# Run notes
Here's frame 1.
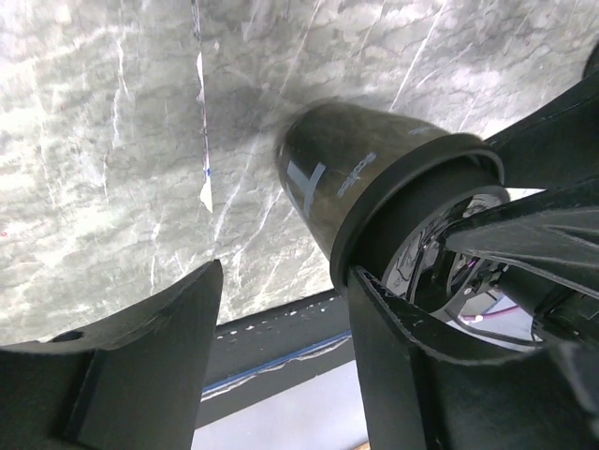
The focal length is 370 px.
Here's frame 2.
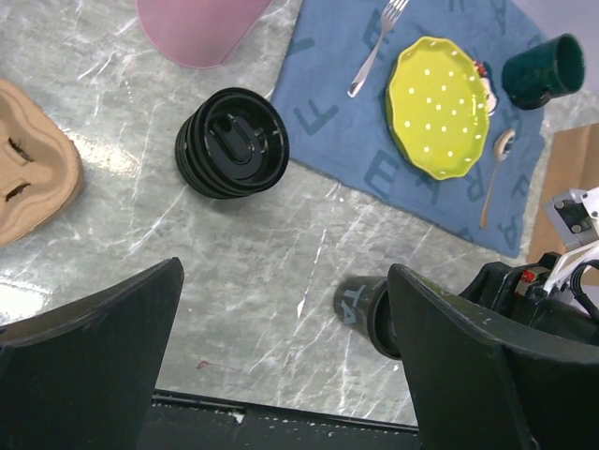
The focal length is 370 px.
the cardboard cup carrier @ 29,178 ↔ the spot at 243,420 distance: 31.3 cm
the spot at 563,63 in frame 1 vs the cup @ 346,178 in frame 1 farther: the spot at 563,63 in frame 1
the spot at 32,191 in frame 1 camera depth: 16.7 cm
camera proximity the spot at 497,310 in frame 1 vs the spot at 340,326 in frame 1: the spot at 340,326 in frame 1
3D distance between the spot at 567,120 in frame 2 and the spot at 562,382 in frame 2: 85.2 cm
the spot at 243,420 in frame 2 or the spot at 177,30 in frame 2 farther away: the spot at 243,420 in frame 2
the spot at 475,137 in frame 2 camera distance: 55.3 cm
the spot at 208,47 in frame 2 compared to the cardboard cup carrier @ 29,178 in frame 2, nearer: the cardboard cup carrier @ 29,178 in frame 2
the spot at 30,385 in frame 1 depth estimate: 4.8 cm
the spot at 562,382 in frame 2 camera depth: 5.2 cm
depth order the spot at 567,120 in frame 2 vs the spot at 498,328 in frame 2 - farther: the spot at 567,120 in frame 2
